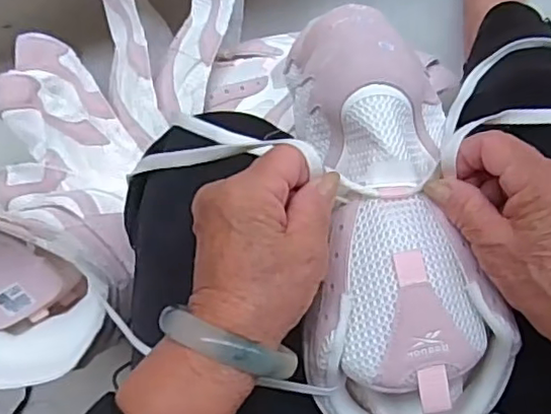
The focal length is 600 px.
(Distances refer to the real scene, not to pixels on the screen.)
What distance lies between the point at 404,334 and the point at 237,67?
413 mm

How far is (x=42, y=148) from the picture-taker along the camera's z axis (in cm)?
69.7

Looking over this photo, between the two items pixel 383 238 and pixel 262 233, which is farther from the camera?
pixel 383 238

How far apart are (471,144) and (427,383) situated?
127 mm

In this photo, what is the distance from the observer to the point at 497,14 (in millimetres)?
600

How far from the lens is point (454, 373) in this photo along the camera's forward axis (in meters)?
0.303

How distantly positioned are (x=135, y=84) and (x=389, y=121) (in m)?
0.379

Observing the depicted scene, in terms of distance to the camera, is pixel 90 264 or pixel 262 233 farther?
pixel 90 264

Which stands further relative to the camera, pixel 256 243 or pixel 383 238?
pixel 383 238

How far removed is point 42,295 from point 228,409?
14.53 inches

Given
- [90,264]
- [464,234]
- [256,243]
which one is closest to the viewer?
[256,243]

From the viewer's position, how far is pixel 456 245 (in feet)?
1.042

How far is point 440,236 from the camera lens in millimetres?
320

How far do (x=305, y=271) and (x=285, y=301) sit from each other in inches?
0.68

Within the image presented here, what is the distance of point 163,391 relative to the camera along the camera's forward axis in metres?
0.267

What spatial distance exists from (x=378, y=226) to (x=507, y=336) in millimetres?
91

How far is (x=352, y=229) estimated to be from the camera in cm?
32.8

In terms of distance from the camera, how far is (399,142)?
0.335 m

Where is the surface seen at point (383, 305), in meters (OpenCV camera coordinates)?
(0.057, 0.052, 0.308)

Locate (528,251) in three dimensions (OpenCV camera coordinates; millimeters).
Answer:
(124, 21, 278)

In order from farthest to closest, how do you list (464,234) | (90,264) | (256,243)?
1. (90,264)
2. (464,234)
3. (256,243)

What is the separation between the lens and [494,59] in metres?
0.437

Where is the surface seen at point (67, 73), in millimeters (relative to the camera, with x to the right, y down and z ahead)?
(-209, -137, 693)
